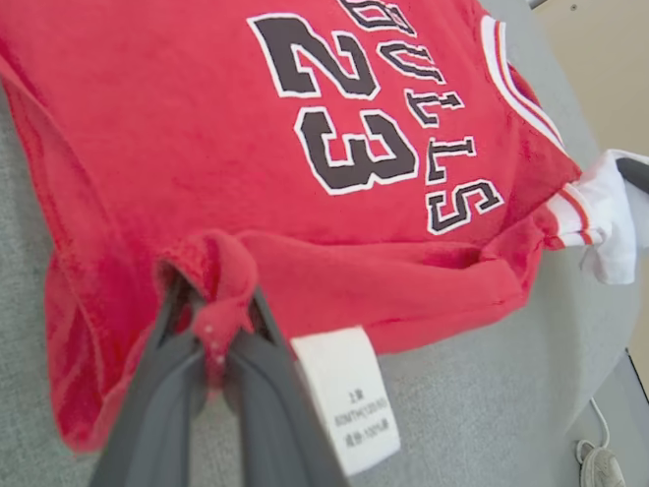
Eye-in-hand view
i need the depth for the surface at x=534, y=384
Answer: 31.5 centimetres
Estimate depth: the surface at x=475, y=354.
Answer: 27.6 centimetres
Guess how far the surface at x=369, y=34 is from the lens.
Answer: 27.0 centimetres
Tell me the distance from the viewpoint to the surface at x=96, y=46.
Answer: 14.9 centimetres
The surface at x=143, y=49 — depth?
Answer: 16.2 centimetres
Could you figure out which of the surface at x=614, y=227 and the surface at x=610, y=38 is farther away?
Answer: the surface at x=610, y=38
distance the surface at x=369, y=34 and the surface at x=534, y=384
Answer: 21.6 centimetres
